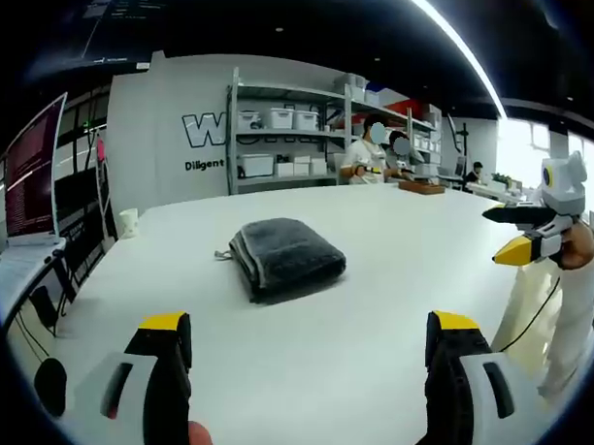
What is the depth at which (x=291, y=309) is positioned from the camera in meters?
0.275

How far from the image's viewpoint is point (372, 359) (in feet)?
0.595

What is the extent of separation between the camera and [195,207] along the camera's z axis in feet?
2.897

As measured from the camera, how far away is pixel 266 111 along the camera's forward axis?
2132 millimetres

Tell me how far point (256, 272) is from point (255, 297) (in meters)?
0.043

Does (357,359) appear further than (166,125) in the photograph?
No

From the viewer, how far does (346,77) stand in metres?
2.419

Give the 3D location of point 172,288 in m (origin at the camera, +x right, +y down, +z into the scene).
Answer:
(-0.226, 0.117, 0.307)

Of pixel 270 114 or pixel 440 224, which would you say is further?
pixel 270 114

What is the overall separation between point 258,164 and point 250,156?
14.1 cm

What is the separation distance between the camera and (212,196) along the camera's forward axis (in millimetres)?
2614

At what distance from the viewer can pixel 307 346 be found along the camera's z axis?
0.209 meters

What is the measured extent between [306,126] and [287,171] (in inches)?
25.41

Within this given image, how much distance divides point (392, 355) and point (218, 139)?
2.821 m

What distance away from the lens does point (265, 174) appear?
252.2 centimetres

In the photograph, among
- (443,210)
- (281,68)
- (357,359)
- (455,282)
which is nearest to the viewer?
(357,359)

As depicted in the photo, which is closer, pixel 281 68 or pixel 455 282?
pixel 455 282

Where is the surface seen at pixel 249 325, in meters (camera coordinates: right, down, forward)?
(-0.063, 0.136, 0.243)

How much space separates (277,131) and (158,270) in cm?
206.5

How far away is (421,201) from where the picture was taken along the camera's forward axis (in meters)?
0.982

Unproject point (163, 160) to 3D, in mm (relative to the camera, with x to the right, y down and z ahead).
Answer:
(-1718, -797, 2144)

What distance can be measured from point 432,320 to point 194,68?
10.457 ft

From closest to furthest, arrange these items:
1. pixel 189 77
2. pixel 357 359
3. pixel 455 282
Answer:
pixel 357 359 < pixel 455 282 < pixel 189 77
